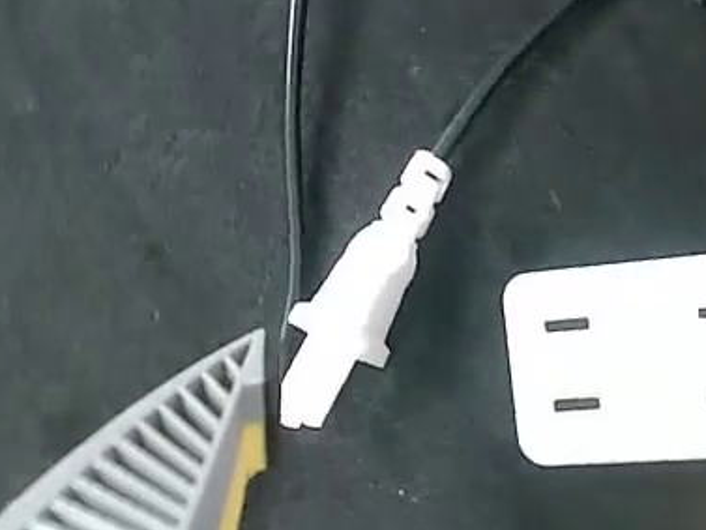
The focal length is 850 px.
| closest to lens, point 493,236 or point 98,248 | point 493,236 |
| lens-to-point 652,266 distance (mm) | 136 |
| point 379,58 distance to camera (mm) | 168 |
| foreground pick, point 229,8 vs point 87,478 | point 87,478 |
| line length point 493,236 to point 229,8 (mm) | 75 |
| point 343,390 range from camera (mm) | 163 |
